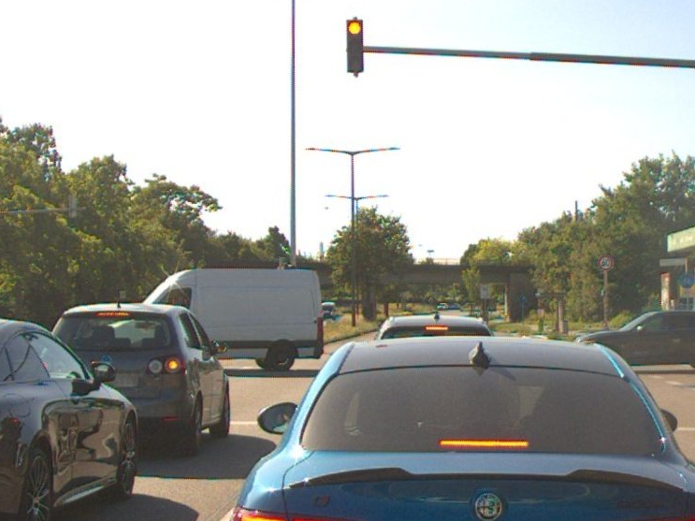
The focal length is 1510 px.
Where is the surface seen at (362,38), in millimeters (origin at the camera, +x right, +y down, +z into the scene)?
(251, -3395, 24533)

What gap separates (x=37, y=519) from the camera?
31.2 ft

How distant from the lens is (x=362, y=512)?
14.9ft

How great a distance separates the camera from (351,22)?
24.5 metres

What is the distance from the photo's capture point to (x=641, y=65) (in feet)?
80.4

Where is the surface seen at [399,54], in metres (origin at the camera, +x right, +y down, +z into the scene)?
(0.87, -3.21, 24.81)

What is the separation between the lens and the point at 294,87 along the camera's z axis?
6199 cm

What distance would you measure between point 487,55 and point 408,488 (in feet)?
67.7

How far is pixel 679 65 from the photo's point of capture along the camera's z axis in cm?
2451

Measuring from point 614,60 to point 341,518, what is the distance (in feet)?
68.1

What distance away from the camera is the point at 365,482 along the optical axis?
15.0 ft

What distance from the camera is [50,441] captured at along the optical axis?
9.77 metres

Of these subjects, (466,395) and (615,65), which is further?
(615,65)

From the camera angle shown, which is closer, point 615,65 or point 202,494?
point 202,494

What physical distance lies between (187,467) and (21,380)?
538 centimetres

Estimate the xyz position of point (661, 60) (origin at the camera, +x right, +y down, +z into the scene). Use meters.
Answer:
(5.15, -3.13, 24.51)

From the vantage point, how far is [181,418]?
15926 mm

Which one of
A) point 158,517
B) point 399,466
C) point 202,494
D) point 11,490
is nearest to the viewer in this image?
point 399,466

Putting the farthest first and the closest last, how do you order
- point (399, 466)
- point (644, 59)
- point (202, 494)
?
point (644, 59)
point (202, 494)
point (399, 466)

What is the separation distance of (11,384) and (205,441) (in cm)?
724

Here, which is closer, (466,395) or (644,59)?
(466,395)

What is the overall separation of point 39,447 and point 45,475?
0.19m

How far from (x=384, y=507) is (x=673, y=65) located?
68.8 feet
